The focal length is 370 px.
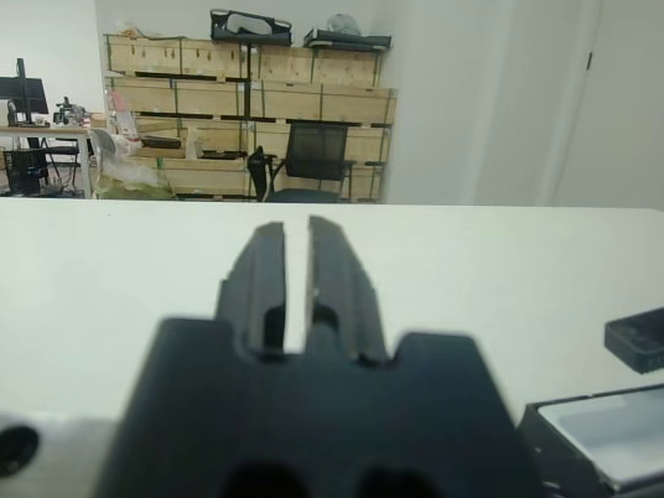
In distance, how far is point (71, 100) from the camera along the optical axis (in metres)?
2.817

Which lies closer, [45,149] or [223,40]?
[223,40]

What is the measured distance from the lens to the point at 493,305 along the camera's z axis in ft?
1.107

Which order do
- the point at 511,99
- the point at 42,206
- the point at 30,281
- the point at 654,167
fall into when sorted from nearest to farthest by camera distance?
the point at 30,281
the point at 42,206
the point at 654,167
the point at 511,99

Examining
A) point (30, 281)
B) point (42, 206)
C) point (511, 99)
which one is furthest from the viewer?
point (511, 99)

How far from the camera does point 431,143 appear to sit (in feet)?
8.256

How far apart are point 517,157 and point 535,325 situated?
2.534m

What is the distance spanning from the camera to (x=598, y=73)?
227.8 centimetres

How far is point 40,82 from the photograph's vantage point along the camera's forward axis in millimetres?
2646

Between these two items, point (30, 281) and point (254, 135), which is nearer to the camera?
point (30, 281)

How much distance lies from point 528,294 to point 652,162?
232.1 cm

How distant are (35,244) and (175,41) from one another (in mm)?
2491

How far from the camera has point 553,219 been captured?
26.59 inches

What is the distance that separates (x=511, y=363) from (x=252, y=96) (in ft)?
8.563

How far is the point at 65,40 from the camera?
269.2 centimetres

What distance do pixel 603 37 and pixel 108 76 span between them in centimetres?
304.5

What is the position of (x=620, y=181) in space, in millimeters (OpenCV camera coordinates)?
(1605, -377, 2217)

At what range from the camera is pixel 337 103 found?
2.567 metres

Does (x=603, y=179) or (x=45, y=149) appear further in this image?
(x=45, y=149)

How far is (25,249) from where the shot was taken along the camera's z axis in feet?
1.224

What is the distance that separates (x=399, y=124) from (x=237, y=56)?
3.859 feet

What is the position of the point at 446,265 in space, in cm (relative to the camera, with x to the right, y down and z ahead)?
(12.6, 1.9, 42.1)

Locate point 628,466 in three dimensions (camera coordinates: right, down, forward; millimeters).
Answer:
(117, 86, 151)
